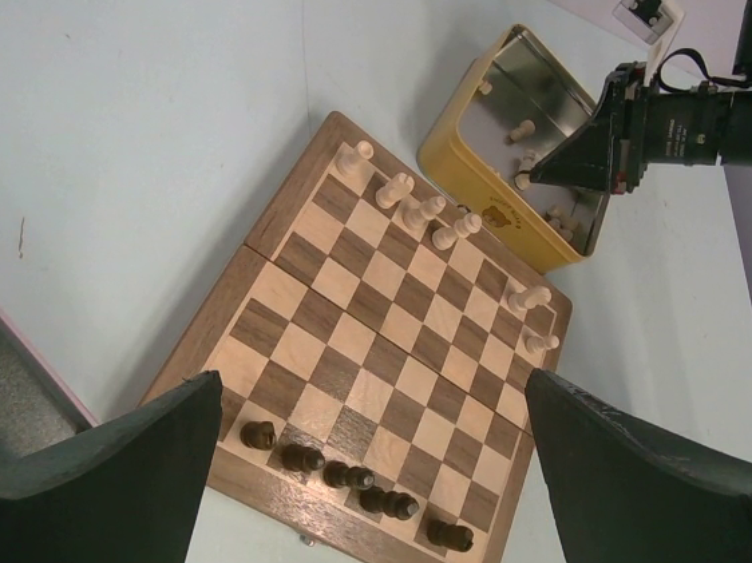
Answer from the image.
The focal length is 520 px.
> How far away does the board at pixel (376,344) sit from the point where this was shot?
38.3 cm
